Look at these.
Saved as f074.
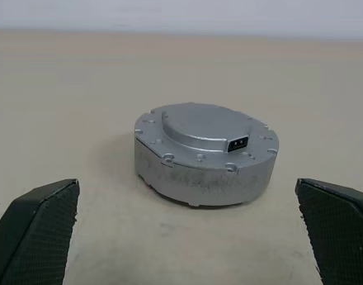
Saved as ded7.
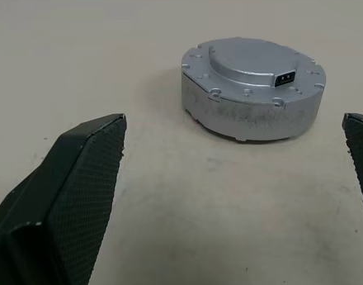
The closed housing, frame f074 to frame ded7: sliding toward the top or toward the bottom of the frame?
toward the top
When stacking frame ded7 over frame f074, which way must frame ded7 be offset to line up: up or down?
down
